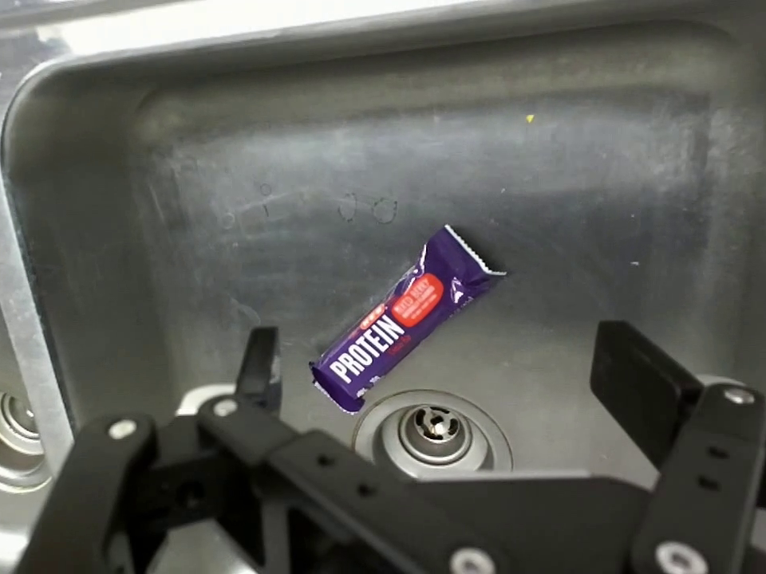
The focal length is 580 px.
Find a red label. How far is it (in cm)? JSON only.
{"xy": [412, 308], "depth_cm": 36.4}
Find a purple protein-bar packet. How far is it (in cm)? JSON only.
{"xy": [447, 277], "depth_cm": 35.7}
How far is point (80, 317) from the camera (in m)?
0.321
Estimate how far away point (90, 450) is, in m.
0.101
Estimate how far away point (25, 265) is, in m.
0.289
